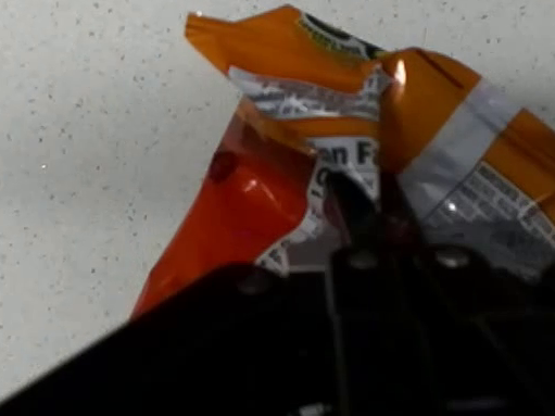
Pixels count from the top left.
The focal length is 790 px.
real distance pixel 475,17 to pixel 75,216 = 24.9 cm.
real distance pixel 431,5 to pixel 125,111 = 17.6 cm.
real distance pixel 37,322 to pixel 257,70 = 34.9 cm.
depth reading for pixel 257,70 = 17.3 cm.
